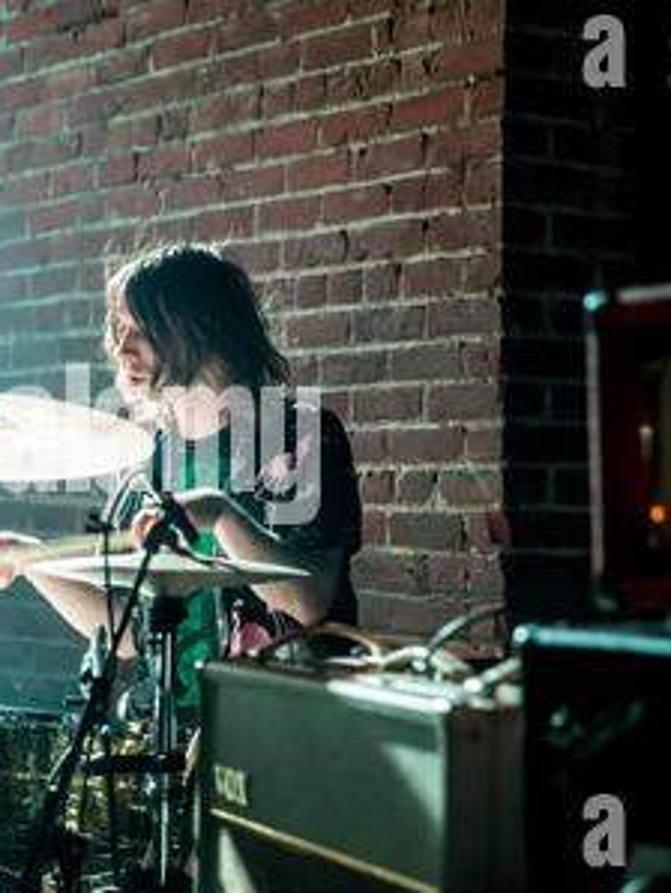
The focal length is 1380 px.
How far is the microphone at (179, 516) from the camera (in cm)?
207.4
